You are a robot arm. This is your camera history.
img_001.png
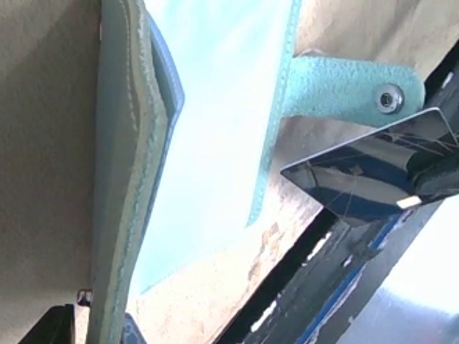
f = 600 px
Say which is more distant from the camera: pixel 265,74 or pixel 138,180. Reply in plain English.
Pixel 265,74 is deeper.
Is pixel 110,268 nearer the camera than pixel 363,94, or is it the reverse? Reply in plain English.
Closer: pixel 110,268
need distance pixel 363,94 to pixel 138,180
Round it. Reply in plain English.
The distance is about 0.13 m.
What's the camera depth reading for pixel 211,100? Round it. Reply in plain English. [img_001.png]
It's 0.18 m away.
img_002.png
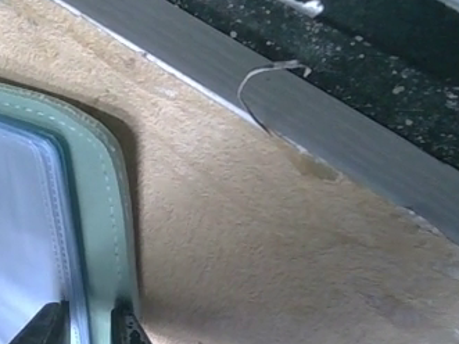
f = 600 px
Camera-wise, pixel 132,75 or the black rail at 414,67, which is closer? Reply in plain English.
the black rail at 414,67
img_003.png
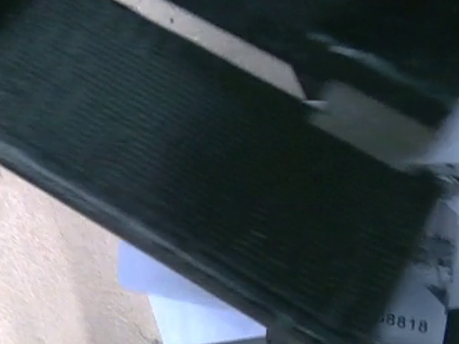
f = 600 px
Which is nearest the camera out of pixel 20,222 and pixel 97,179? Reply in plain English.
It's pixel 97,179.
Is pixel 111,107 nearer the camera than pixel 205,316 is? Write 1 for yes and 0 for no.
1
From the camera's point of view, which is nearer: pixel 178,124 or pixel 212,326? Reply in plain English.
It looks like pixel 178,124 is nearer.
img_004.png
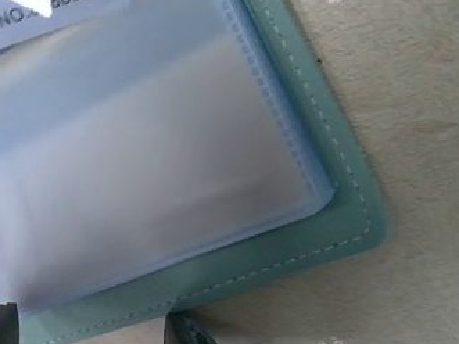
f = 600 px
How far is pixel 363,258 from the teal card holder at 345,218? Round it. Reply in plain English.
Looks like 0.01 m.
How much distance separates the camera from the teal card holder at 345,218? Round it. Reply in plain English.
Its depth is about 0.12 m.
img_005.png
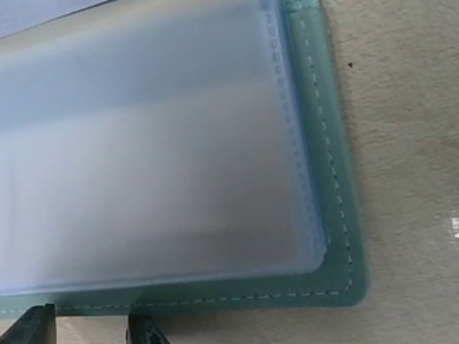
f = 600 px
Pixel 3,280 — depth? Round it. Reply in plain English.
Roughly 0.14 m.
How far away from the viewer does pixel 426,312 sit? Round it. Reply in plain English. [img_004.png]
I'd estimate 0.13 m.
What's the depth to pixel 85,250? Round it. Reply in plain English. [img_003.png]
Somewhere near 0.19 m.
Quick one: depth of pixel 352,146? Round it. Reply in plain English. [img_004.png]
Around 0.12 m.
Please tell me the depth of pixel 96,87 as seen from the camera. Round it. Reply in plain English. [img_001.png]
Somewhere near 0.15 m.
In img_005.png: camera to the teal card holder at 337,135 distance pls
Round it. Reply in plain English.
0.11 m from the camera.
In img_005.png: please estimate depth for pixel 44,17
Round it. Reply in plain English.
Roughly 0.11 m from the viewpoint.
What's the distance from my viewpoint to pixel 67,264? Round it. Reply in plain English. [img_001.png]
Approximately 0.17 m.
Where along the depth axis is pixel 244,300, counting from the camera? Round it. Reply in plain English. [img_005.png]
Around 0.13 m.
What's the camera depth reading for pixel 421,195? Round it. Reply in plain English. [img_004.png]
Approximately 0.12 m.
